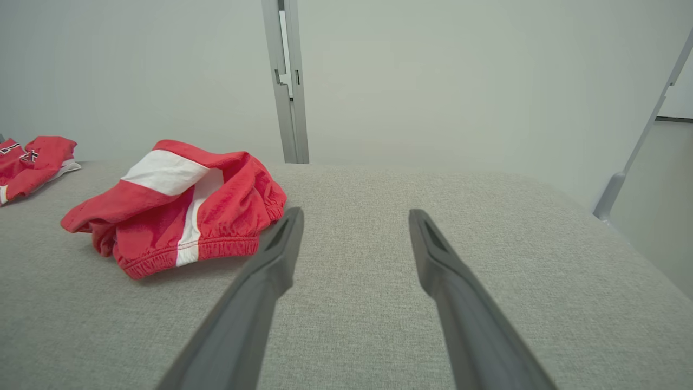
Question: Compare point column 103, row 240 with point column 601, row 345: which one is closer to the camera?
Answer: Point column 601, row 345

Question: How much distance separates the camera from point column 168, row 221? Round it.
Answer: 25 cm

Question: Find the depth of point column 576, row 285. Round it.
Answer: 25 cm

